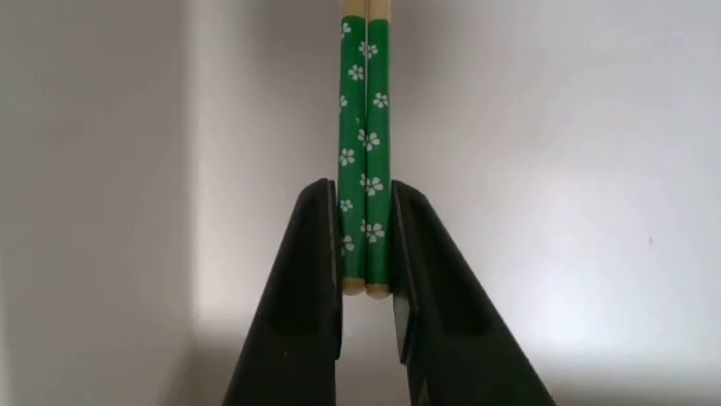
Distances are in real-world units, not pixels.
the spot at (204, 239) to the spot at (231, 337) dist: 6.6 centimetres.
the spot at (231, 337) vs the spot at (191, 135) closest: The spot at (191, 135).
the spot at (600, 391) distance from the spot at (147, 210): 26.3 centimetres.
